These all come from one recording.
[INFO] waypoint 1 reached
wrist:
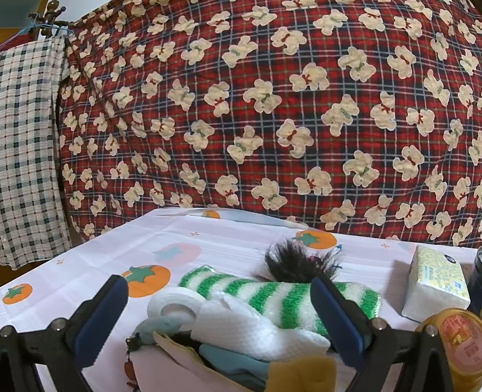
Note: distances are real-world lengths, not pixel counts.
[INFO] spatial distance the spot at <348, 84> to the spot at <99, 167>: 76.1 cm
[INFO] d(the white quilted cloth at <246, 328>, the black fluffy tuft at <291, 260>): 11.3 cm
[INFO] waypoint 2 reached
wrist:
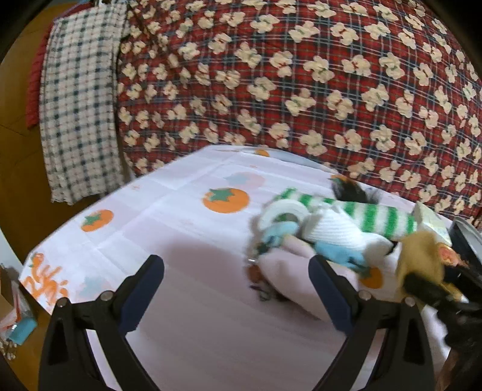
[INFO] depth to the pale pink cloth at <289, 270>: 15.7 cm
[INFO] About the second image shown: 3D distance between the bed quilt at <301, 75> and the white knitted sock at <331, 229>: 40.0 cm
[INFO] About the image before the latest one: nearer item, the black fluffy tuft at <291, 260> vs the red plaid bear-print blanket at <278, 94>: the black fluffy tuft
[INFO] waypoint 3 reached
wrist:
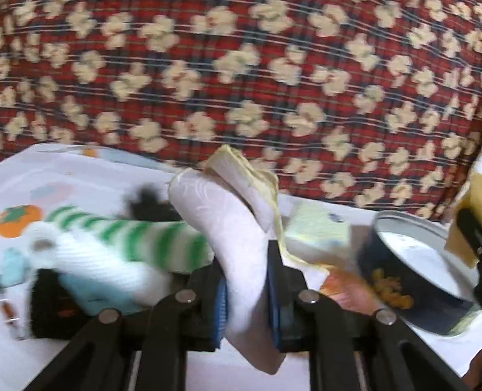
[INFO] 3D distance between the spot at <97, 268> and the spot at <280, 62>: 42.9 cm
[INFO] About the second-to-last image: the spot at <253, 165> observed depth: 46.3 cm
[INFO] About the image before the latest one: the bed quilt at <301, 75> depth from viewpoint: 35.2 cm
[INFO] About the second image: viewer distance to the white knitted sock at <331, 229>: 16.8 cm
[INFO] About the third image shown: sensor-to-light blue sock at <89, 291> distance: 16.8 cm
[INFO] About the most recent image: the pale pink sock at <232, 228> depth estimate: 10.3 cm
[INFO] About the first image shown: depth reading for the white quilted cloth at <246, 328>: 13.6 cm
